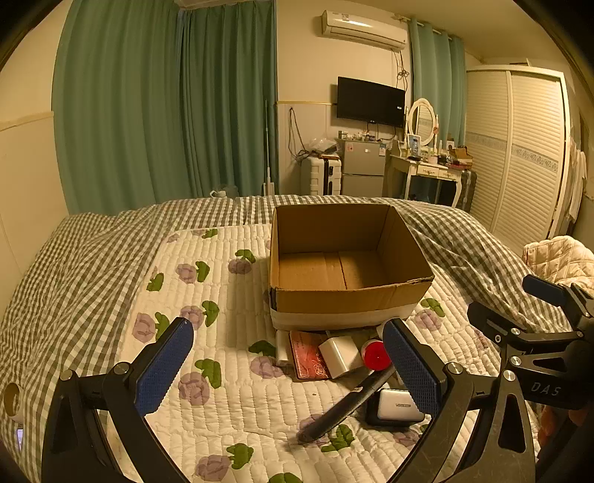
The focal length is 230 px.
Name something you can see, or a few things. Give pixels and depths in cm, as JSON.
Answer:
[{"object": "red-capped bottle", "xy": [376, 355], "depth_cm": 23.7}, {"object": "white block", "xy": [340, 355], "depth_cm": 26.2}, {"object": "floral quilt", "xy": [223, 372], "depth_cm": 24.7}, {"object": "black comb-like bar", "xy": [345, 409], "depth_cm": 19.3}, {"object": "grey UGREEN charger", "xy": [399, 405], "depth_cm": 19.7}, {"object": "reddish card", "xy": [308, 357], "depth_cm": 26.9}]

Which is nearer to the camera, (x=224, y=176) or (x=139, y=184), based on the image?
(x=139, y=184)

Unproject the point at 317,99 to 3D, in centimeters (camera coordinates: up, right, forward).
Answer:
(148.6, 28.3, 181.5)

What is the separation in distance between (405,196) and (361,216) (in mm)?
1836

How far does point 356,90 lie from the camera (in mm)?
1699

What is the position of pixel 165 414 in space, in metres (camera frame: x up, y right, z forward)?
(-0.183, -0.141, 0.184)

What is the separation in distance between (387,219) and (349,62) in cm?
221.0

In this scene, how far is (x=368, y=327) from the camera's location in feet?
1.056

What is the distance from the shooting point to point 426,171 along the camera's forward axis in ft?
5.707

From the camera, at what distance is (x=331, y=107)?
6.075 ft

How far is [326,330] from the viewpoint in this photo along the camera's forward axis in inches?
11.67

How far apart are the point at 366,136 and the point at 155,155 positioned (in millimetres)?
1752

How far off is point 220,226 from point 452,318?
526mm

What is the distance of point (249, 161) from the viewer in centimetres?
214.9

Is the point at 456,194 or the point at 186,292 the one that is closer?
the point at 186,292

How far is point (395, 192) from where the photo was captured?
211.1 centimetres

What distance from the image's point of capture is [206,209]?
58.9 centimetres

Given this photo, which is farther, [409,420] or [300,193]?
[300,193]
